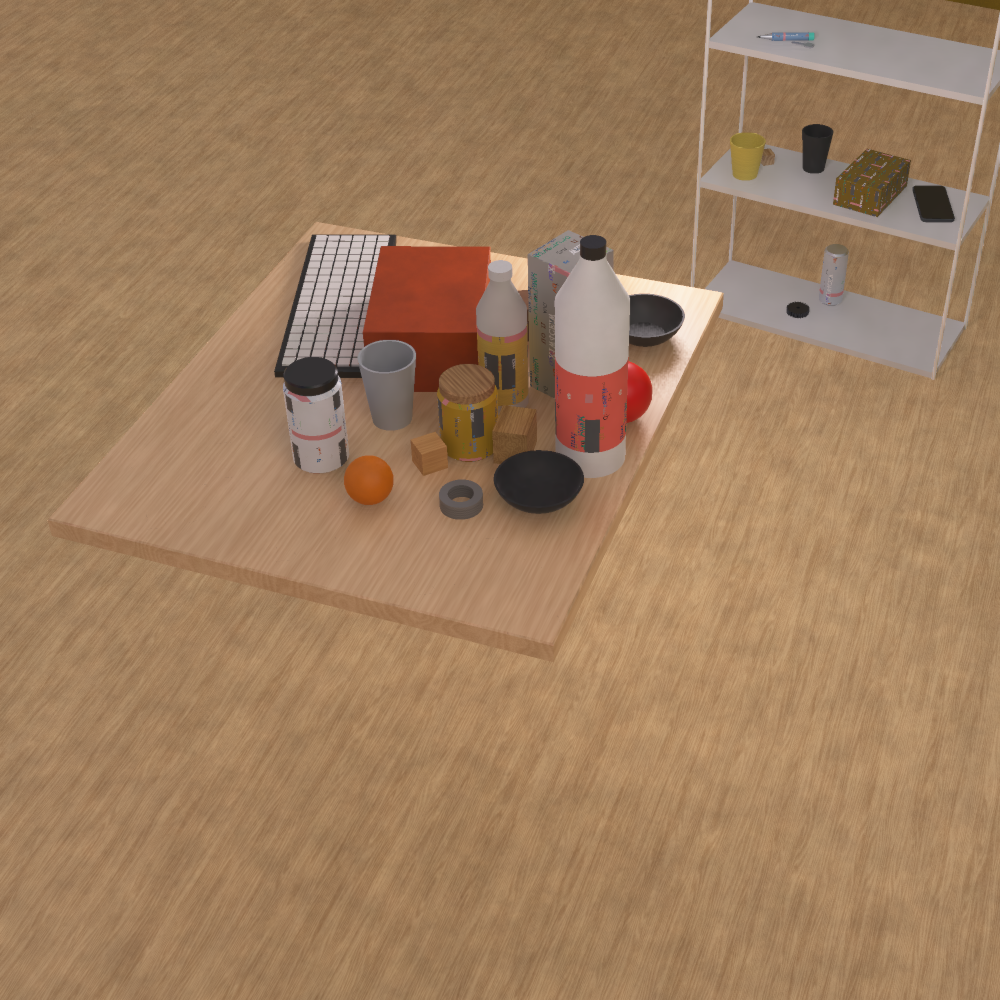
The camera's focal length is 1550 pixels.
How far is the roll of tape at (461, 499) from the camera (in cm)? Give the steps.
Real span ~ 5.2 cm
Edges: (439, 499), (482, 499)
Span in the image = 482 - 439 = 43 px
Distance from the camera = focal length * real span / span in the image = 1550 * 5.2 / 43 = 187.4 cm
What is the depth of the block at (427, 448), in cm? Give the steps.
Real span ~ 4.7 cm
Edges: (423, 435), (435, 471)
Span in the image = sqrt((435 - 423)**2 + (471 - 435)**2) = 38 px
Distance from the camera = focal length * real span / span in the image = 1550 * 4.7 / 38 = 191.7 cm
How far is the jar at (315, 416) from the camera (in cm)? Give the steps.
Real span ~ 14.5 cm
Edges: (307, 357), (324, 472)
Span in the image = sqrt((324 - 307)**2 + (472 - 357)**2) = 116 px
Distance from the camera = focal length * real span / span in the image = 1550 * 14.5 / 116 = 193.8 cm
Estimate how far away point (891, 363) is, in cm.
334.3
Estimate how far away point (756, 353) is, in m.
3.40
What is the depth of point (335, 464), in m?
1.94
